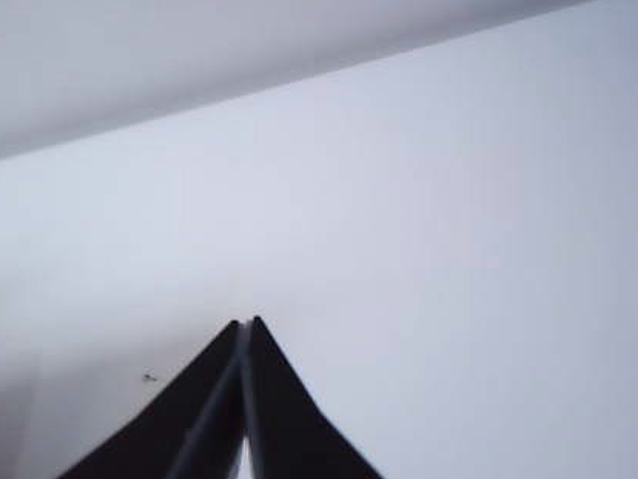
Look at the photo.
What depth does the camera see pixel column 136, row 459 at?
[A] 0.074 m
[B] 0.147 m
A
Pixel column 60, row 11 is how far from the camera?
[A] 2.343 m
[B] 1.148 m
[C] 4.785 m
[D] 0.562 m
D
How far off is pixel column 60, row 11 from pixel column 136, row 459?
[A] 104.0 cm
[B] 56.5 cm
B
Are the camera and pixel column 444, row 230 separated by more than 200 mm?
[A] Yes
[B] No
A
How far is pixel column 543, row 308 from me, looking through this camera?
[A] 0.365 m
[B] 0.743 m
A
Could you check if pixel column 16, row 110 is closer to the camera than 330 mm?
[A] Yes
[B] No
B
